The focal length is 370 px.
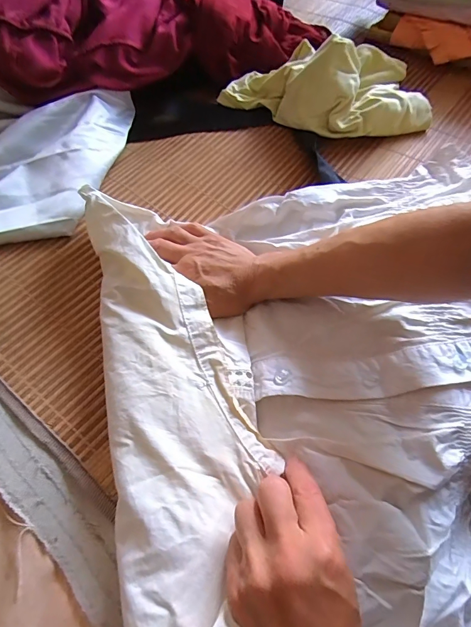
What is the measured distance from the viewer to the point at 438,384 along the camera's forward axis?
29.4 cm

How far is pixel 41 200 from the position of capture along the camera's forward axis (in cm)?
41.3

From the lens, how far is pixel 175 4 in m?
0.475

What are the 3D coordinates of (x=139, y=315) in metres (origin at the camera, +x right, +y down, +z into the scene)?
(-0.082, 0.002, 0.317)

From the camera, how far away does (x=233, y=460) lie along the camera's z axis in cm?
27.6

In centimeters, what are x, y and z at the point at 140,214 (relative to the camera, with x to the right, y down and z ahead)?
(-10.7, -11.3, 41.8)

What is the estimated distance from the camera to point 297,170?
447mm

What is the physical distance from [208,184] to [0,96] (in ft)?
0.945

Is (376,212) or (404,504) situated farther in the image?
(376,212)

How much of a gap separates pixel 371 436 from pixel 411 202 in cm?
25.1

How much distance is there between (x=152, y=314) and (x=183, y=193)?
19.3cm

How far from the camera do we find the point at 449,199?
0.370 meters

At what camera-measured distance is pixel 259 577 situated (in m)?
0.205

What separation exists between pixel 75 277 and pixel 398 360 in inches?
12.78

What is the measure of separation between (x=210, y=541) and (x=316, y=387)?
13.6 cm

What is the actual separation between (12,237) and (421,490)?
0.448 metres

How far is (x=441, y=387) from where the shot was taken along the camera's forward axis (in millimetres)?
297

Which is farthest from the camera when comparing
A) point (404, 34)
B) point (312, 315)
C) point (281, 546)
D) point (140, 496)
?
point (404, 34)

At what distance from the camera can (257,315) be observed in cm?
35.8

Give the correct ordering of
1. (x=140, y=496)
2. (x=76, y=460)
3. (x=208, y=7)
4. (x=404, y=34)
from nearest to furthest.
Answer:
(x=140, y=496) < (x=76, y=460) < (x=208, y=7) < (x=404, y=34)

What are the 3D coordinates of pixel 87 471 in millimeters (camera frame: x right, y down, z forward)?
(-116, 124, 294)

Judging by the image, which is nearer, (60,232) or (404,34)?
(60,232)

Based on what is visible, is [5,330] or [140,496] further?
[5,330]
